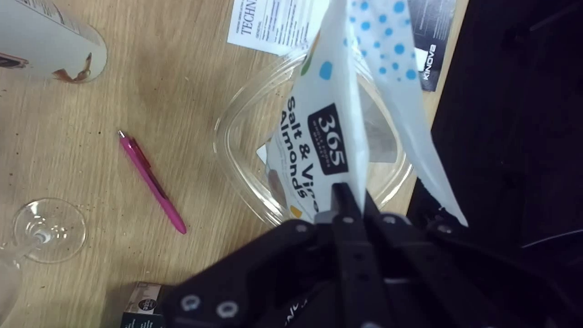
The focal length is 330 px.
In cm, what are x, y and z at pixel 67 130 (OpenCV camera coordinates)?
(-24.5, -3.9, 36.6)

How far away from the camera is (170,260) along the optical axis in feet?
1.343

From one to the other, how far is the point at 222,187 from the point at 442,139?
45.52 inches

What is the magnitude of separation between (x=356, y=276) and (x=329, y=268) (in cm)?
3.7

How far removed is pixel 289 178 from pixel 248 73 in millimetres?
221

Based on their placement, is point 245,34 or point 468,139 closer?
point 245,34

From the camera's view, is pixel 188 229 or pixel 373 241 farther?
pixel 188 229

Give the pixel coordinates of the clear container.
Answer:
[222,140]

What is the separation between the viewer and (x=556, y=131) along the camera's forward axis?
4.638 feet

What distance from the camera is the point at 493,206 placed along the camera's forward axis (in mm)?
1408

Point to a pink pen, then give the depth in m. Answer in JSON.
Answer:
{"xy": [152, 180], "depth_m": 0.384}

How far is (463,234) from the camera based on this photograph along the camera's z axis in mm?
116

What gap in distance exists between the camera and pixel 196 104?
0.386 m

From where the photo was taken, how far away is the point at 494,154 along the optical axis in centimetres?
137.6

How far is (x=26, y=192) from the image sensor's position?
0.369m

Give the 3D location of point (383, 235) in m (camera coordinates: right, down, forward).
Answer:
(0.032, 0.025, 0.117)

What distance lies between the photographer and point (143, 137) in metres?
0.381

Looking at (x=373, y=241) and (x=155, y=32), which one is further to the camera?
(x=155, y=32)

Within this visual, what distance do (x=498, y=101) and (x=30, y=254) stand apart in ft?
5.017
